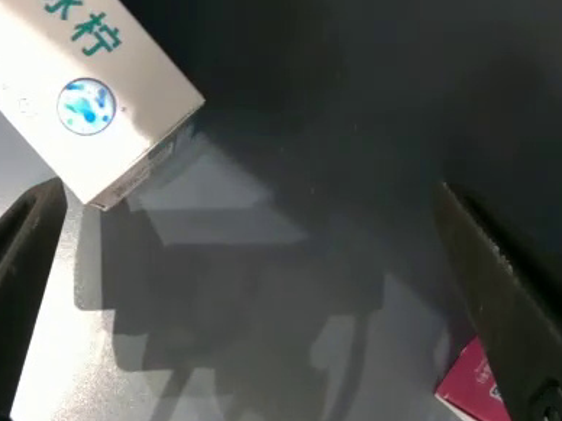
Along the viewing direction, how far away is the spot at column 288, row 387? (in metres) 0.185
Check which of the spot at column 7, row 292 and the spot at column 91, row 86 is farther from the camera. spot at column 91, row 86
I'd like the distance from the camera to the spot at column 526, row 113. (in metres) 0.198
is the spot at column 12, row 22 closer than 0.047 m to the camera nope
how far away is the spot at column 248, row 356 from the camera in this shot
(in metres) 0.182
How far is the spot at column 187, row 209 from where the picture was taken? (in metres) 0.176
